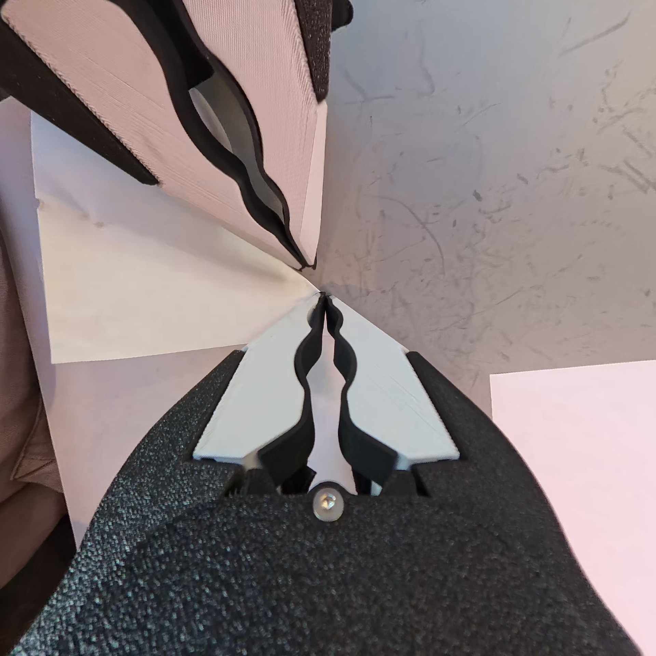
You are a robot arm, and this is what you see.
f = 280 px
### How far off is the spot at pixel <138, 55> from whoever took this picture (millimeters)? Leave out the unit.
67

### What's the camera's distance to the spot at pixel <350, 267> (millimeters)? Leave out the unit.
150

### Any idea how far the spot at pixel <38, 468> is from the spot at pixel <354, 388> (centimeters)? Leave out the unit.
26.5

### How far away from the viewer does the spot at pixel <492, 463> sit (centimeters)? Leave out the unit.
6.3

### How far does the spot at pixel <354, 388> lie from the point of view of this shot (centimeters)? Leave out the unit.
8.2

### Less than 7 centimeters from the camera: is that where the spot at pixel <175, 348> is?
No

